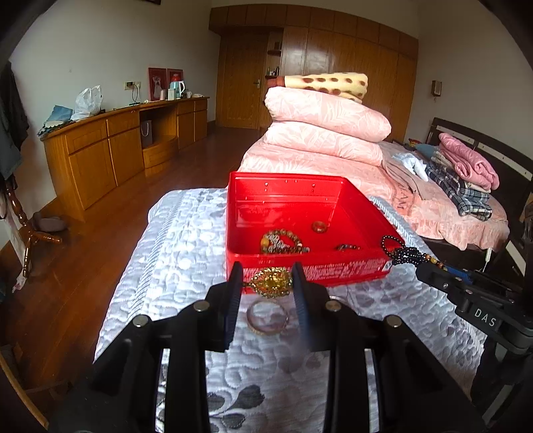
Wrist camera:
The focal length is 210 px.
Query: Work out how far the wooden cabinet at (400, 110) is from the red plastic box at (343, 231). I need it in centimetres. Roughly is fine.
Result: 364 cm
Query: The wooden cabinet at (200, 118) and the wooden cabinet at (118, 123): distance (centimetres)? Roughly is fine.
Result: 149 cm
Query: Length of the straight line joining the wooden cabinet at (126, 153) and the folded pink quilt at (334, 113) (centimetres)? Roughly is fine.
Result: 156 cm
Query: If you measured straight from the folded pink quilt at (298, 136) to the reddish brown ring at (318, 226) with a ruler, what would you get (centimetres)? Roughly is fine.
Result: 72 cm
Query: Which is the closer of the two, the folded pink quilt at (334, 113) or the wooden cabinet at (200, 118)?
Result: The folded pink quilt
